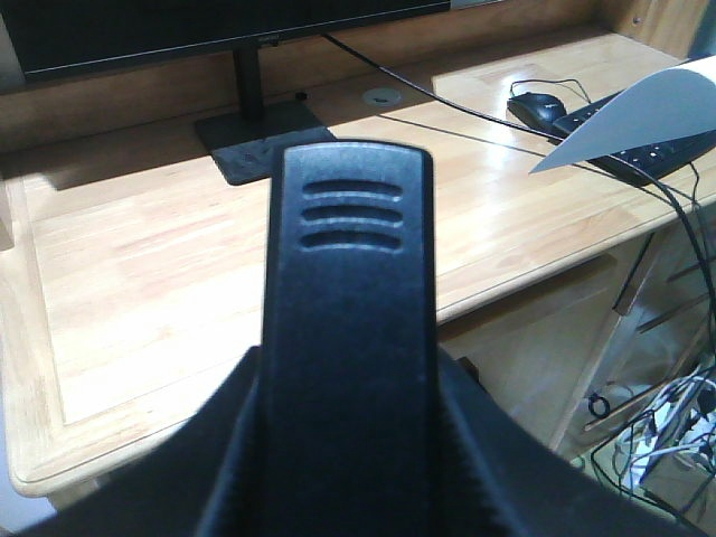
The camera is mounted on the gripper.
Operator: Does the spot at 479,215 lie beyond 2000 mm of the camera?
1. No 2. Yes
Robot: 1
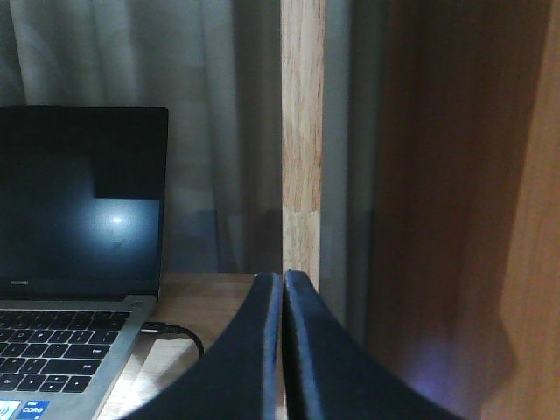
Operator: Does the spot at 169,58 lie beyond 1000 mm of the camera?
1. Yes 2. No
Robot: 2
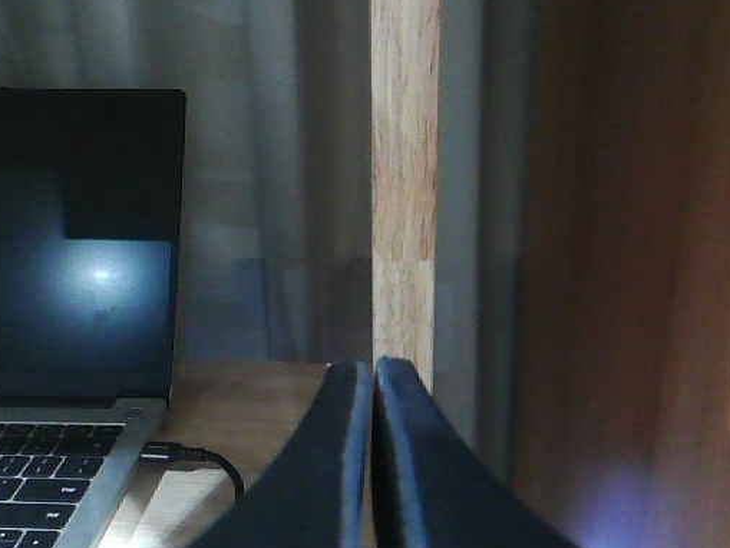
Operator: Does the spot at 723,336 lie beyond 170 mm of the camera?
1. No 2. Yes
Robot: 2
